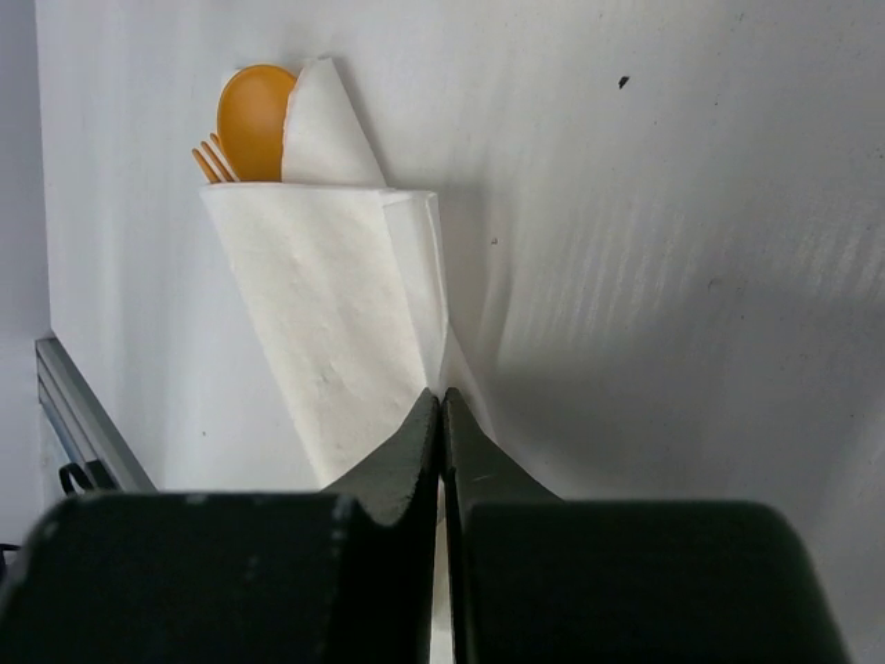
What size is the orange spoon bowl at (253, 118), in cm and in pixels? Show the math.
Real size ≈ 3.9 cm
Opposite edges: (243, 181), (261, 66)
Apparent size = √((261 - 243)² + (181 - 66)²) = 116 px
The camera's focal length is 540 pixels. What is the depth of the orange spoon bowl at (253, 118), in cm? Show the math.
Distance from the camera = focal length · real size / apparent size = 540 · 3.9 / 116 = 18.2 cm
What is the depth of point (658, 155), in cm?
11.1
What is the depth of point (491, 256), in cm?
14.4
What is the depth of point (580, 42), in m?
0.120
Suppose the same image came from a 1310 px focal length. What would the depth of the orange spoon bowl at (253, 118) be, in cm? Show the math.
Distance from the camera = focal length · real size / apparent size = 1310 · 3.9 / 116 = 44.0 cm
